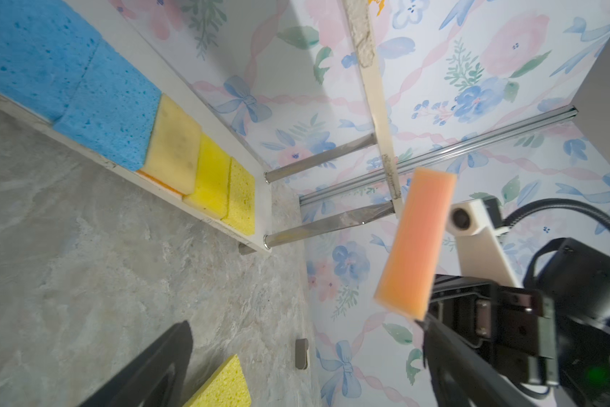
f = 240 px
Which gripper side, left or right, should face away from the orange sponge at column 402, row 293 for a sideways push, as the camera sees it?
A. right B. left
B
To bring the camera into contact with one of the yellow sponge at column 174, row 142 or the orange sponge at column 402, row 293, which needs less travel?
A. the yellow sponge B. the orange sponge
B
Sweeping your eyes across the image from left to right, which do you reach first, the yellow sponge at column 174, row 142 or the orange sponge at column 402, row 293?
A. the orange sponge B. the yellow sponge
B
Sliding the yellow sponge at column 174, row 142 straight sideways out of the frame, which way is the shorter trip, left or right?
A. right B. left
B
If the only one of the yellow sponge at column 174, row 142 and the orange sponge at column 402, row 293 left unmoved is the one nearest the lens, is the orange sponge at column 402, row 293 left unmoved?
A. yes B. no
A
